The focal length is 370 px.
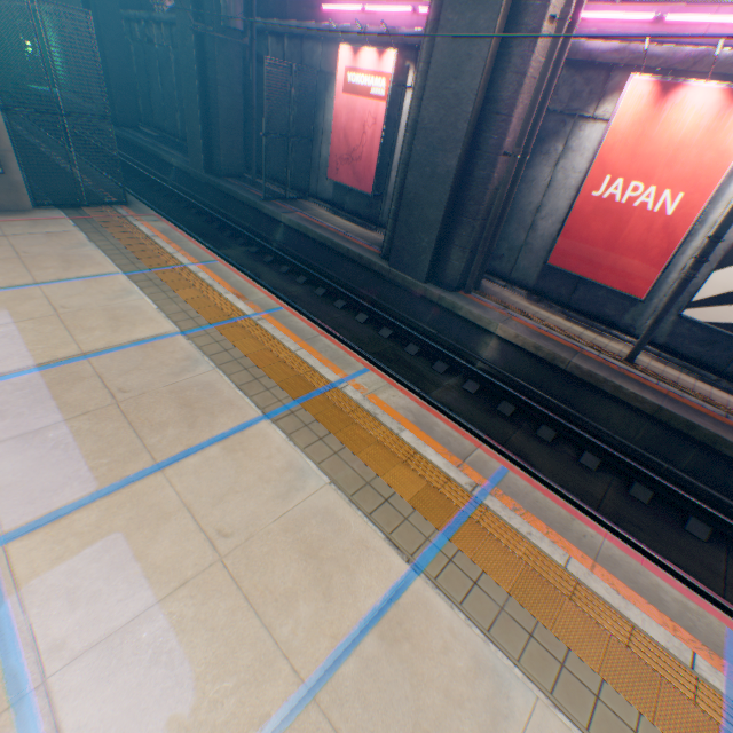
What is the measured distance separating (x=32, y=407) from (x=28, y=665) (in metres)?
3.38

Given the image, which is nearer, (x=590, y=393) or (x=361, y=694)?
(x=361, y=694)

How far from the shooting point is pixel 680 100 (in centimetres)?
778

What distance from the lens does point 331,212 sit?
1645cm

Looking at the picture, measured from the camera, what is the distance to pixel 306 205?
16.7 meters

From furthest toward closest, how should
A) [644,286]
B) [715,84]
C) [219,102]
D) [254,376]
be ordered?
1. [219,102]
2. [644,286]
3. [715,84]
4. [254,376]

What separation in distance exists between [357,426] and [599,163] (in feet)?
29.5

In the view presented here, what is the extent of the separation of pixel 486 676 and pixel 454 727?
535 millimetres

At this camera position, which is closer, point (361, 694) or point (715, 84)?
point (361, 694)

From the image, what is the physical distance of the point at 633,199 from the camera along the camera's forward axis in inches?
348

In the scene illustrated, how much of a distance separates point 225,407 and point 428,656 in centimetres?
416

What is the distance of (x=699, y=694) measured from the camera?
367 centimetres

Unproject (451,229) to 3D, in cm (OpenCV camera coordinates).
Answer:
(245, -393, 1053)

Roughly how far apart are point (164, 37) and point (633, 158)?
26.6 m

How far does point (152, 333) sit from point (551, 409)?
9.27m

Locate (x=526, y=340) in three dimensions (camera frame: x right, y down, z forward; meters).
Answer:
(4.20, -0.68, 9.63)

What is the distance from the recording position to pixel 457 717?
320 cm

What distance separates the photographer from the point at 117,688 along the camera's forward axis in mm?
2988

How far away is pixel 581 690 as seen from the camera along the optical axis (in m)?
3.54

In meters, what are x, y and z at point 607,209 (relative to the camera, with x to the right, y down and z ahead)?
(6.08, -3.97, 9.24)

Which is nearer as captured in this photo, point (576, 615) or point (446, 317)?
point (576, 615)

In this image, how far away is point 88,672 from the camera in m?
3.04

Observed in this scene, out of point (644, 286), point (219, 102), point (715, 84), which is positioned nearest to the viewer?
point (715, 84)
